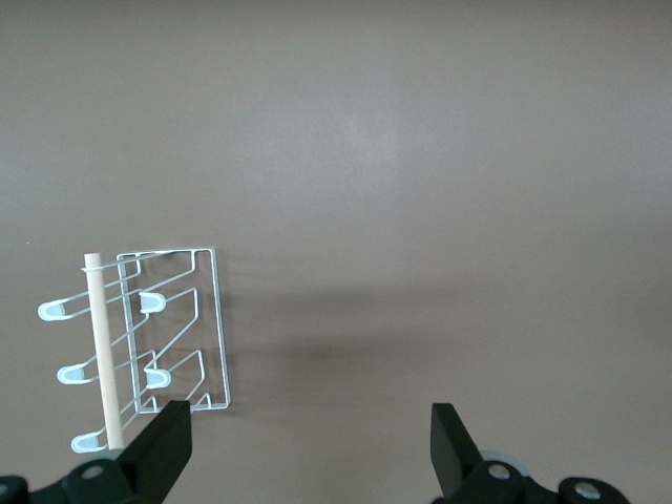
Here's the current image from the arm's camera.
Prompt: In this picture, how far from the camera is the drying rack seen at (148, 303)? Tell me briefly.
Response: Around 0.407 m.

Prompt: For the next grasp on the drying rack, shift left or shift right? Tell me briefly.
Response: I'd say left.

